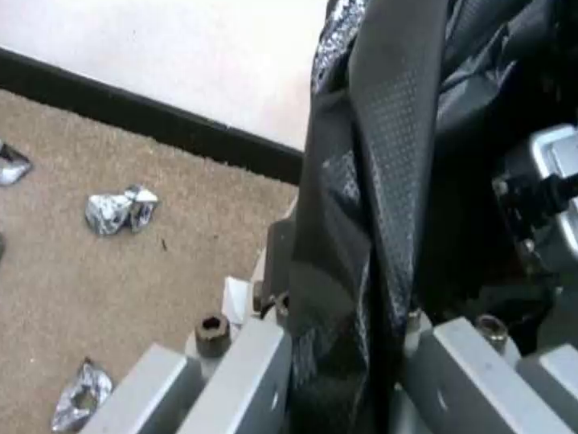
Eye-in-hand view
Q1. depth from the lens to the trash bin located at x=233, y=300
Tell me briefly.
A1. Approximately 53.2 cm.

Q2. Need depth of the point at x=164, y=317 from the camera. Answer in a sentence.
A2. Its depth is about 49.6 cm.

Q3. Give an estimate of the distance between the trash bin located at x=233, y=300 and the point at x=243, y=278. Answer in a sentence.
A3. The distance is about 3.3 cm.

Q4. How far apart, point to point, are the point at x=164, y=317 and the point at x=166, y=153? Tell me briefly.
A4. 21.2 cm or so.

